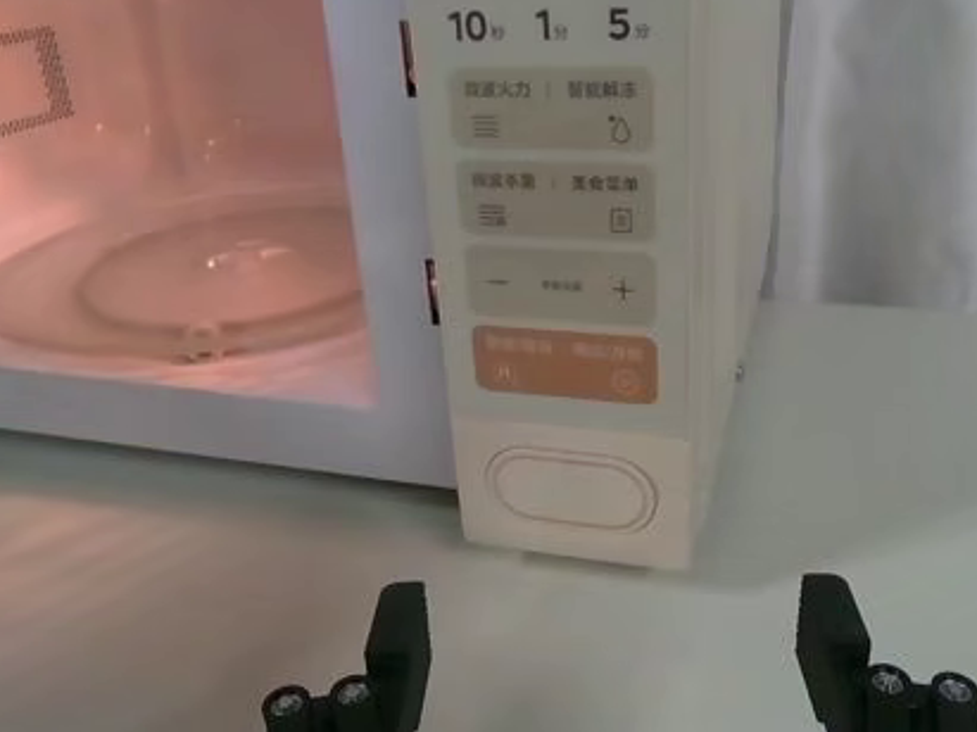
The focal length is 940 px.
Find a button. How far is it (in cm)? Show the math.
Location: (552, 486)
Opposite edges: (485, 477), (657, 500)
Size in pixels = sqrt((657 - 485)^2 + (500 - 477)^2) = 174 px
Actual size: about 5.8 cm
Distance = focal length * actual size / size in pixels = 940 * 5.8 / 174 = 31.3 cm
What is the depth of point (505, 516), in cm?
32.2
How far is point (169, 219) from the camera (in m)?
0.569
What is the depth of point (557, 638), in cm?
30.6
